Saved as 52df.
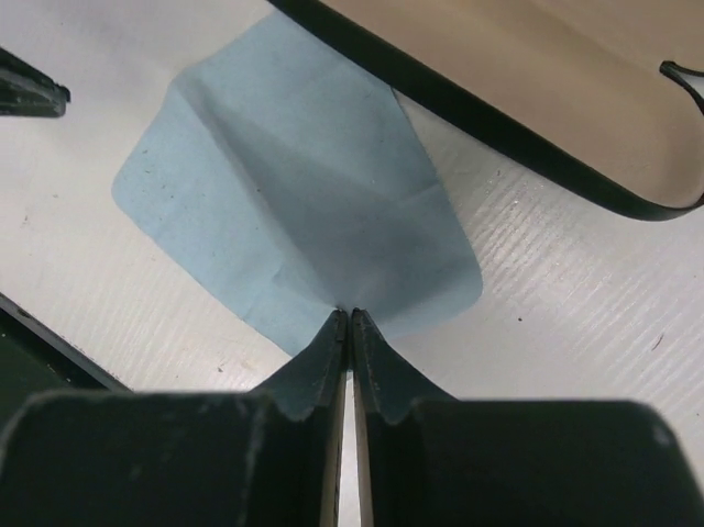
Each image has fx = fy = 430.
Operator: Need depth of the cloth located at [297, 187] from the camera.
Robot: 17 cm
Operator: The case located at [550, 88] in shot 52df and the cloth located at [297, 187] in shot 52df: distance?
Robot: 10 cm
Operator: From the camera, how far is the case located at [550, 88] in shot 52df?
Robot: 15 cm
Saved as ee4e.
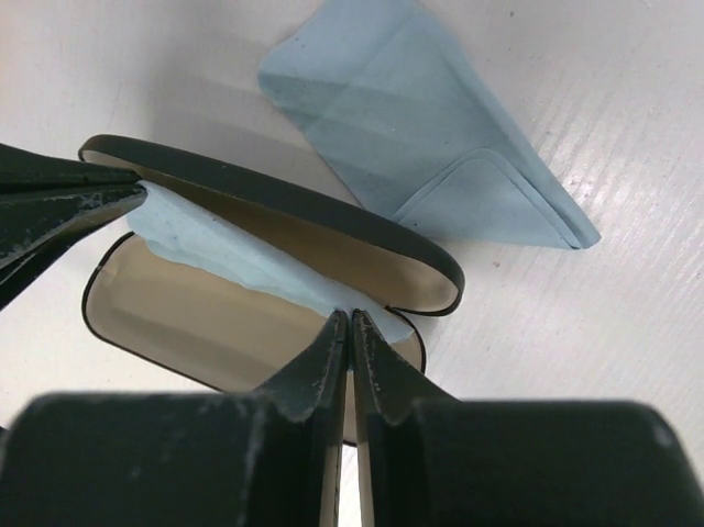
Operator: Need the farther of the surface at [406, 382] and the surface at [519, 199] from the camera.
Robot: the surface at [519, 199]
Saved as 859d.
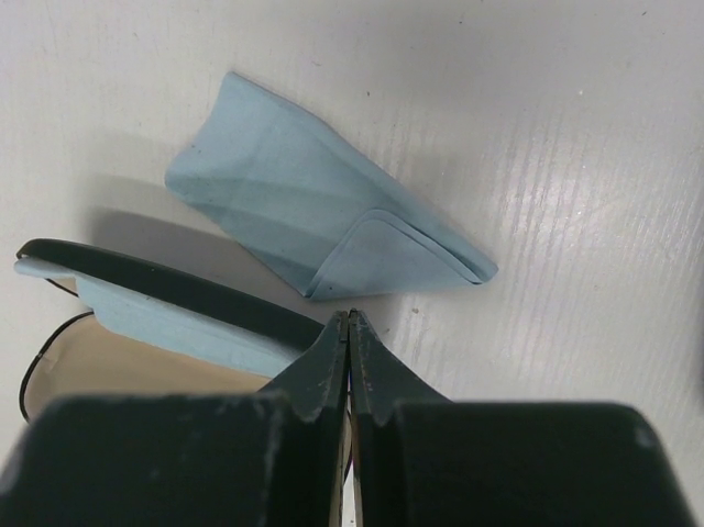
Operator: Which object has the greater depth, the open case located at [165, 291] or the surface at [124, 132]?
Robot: the surface at [124, 132]
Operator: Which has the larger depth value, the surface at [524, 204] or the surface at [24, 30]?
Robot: the surface at [24, 30]
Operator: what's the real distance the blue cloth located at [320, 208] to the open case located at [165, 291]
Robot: 7 cm
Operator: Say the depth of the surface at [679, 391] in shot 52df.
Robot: 16 cm
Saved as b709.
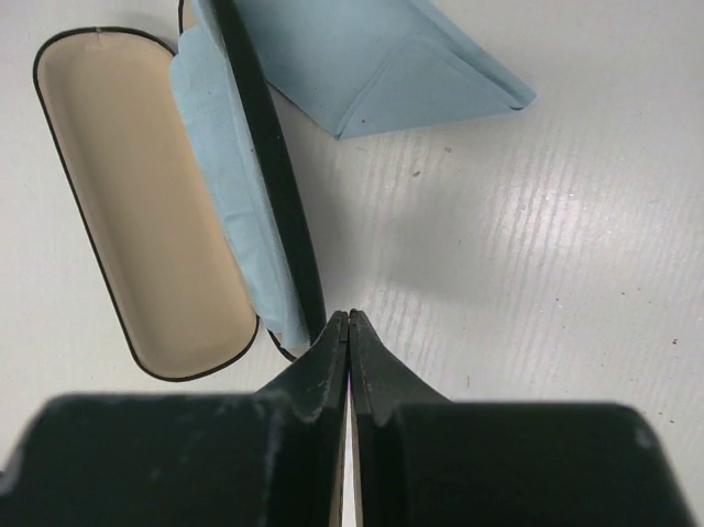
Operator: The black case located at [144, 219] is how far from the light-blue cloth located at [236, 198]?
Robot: 6 cm
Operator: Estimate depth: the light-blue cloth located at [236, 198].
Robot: 20 cm
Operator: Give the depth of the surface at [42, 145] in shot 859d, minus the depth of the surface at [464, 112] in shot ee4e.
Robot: 5 cm
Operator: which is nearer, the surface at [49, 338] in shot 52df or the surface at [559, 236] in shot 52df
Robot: the surface at [559, 236] in shot 52df
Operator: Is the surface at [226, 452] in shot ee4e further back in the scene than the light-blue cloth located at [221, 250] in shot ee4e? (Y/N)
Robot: N
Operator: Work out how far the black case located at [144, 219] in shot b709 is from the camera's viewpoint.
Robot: 22 cm
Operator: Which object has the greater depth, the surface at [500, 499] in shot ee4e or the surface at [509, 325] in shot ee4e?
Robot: the surface at [509, 325] in shot ee4e
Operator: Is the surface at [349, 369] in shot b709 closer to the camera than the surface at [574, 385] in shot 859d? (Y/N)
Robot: Y
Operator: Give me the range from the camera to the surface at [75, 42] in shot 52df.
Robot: 18 cm
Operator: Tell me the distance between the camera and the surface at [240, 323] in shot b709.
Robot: 23 cm
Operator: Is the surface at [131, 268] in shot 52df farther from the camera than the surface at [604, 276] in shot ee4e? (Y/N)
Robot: Y
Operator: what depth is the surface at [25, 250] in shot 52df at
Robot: 20 cm
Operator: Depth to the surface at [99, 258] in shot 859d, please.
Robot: 16 cm
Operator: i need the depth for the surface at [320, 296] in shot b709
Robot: 17 cm
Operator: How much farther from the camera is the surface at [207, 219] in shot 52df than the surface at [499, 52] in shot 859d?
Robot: 3 cm
